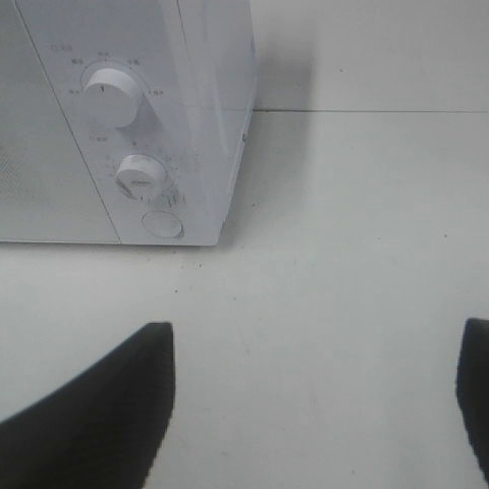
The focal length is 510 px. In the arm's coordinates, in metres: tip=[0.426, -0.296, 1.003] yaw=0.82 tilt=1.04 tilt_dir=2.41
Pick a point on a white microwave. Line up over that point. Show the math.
White microwave: pixel (210, 93)
Where the gripper would land: below the image
Gap right in the image ≈ -0.089 m
Gap up in the image ≈ 0.311 m
Image right, in the arm's axes = (cos(yaw), sin(yaw)) = (cos(0.82), sin(0.82)) = (0.682, 0.731)
Image up, in the arm's axes = (-sin(yaw), cos(yaw)) = (-0.731, 0.682)
Move = gap right × image right + gap up × image up = -0.089 × (0.682, 0.731) + 0.311 × (-0.731, 0.682) = (-0.288, 0.147) m
Goal = tip + move = (0.426, -0.296) + (-0.288, 0.147) = (0.138, -0.149) m
Distance to move = √((-0.288)² + 0.147²) = 0.323 m
Lined up before the move (within 0.02 m)? 0.323 ≥ 0.02, so no
